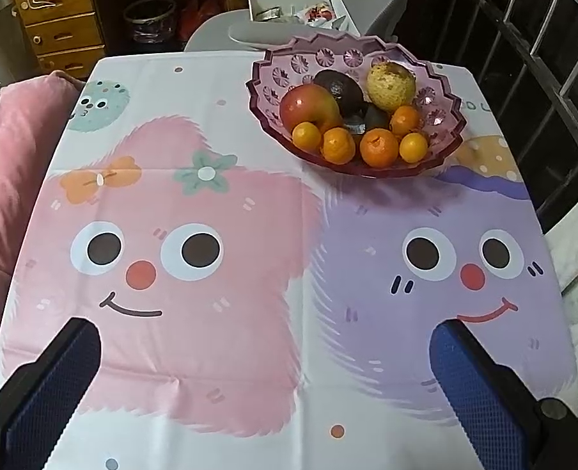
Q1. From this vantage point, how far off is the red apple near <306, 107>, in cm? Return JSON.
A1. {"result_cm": 41.4}

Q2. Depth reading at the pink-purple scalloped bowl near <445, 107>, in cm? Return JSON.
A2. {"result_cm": 46.8}

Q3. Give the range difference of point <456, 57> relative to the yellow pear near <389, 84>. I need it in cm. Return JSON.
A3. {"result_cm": 39.6}

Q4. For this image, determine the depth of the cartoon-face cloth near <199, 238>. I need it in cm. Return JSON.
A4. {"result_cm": 41.9}

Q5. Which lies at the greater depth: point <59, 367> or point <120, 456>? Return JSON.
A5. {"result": "point <120, 456>"}

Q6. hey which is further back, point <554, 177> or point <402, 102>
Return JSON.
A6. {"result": "point <554, 177>"}

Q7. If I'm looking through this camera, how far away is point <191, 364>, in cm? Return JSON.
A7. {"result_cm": 35.2}

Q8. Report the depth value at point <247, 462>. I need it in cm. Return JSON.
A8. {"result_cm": 31.0}

